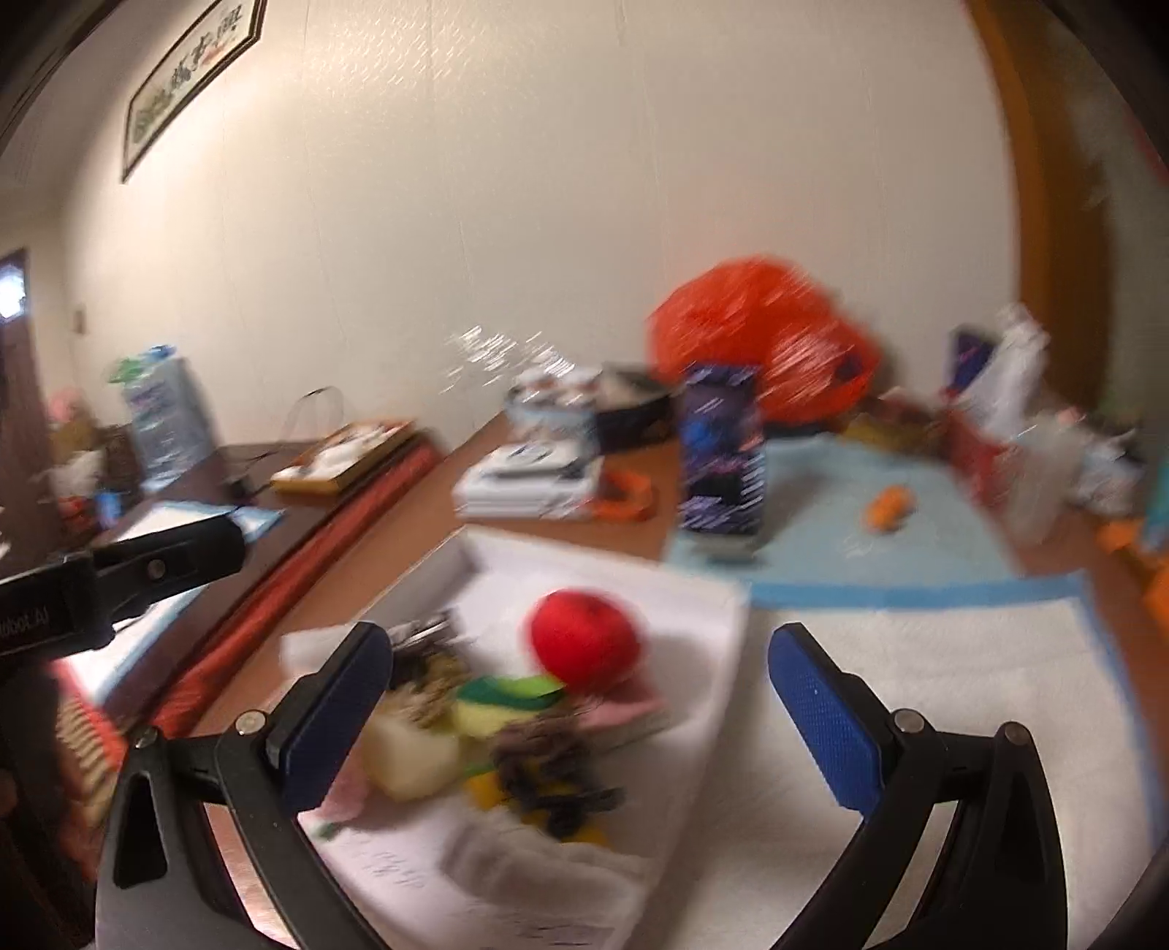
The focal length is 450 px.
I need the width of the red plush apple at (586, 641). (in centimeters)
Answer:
6.1 centimetres
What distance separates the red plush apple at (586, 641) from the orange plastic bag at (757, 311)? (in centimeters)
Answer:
46.4 centimetres
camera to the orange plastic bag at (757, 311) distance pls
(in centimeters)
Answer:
49.7 centimetres
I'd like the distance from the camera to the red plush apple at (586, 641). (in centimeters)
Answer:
21.6 centimetres
